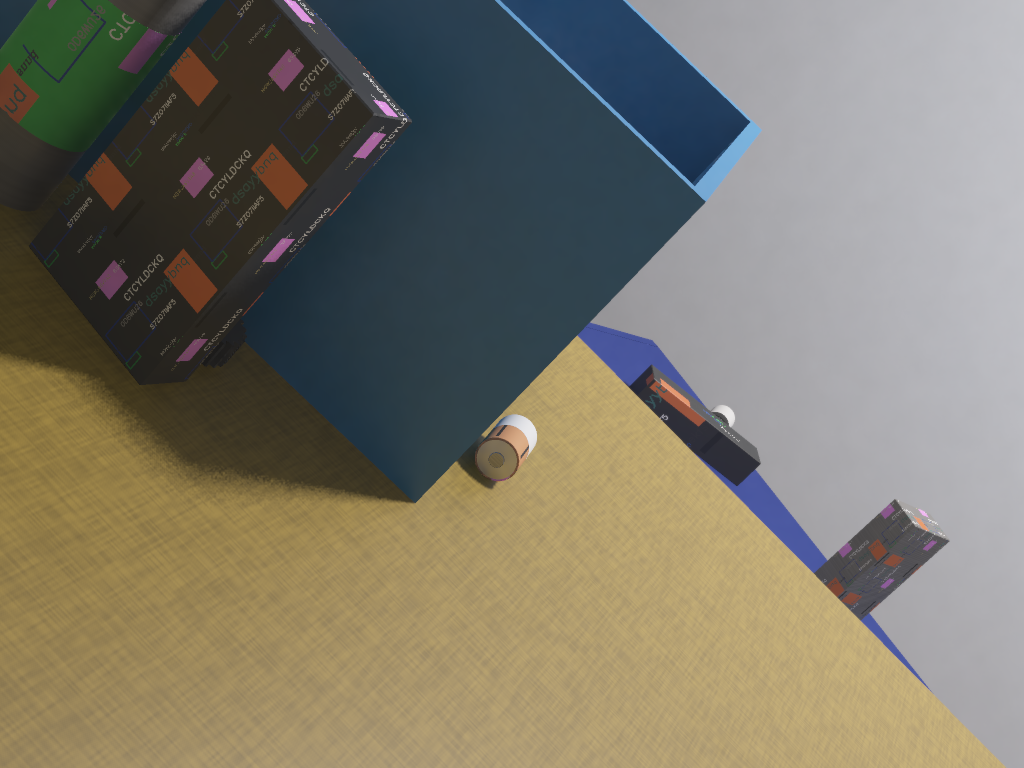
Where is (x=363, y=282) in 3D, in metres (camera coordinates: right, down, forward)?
(-0.075, -0.052, 0.934)

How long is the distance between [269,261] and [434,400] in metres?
0.143

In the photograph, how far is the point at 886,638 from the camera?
2190 mm

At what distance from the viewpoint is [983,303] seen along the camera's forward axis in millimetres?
3606

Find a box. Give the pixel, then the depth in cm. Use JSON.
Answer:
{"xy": [217, 184], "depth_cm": 82.2}

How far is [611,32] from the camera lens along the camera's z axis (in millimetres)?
1165

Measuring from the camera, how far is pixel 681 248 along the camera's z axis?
13.075 feet

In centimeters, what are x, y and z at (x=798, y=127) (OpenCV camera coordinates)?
(60.3, -54.0, 386.7)

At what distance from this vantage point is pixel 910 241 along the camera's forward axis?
3703 millimetres

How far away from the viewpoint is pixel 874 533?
6.602 ft

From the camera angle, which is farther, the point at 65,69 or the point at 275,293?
the point at 275,293

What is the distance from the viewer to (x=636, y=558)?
3.666 feet

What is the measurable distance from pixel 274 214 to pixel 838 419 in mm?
3035

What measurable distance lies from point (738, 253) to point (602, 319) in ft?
1.155

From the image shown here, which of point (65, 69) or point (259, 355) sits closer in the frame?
point (65, 69)

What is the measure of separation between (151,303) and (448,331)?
16.1cm

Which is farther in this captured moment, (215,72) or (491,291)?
(491,291)

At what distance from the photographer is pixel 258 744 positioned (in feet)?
2.316
